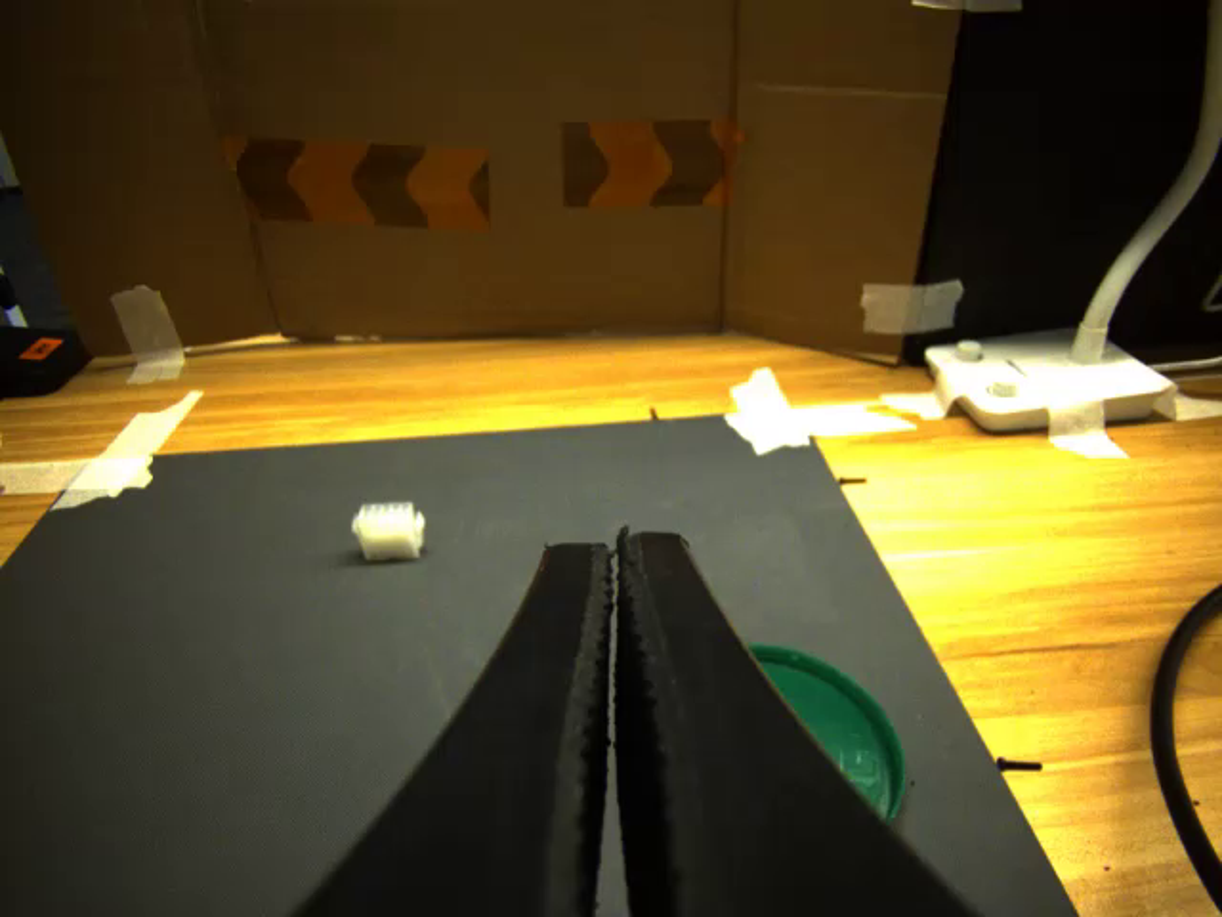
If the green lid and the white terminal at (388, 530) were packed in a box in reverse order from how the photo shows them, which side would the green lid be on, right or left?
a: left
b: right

a

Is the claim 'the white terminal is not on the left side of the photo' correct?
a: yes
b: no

b

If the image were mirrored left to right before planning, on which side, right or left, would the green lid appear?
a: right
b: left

b

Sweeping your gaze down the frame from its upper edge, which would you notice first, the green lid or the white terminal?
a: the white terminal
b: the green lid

a

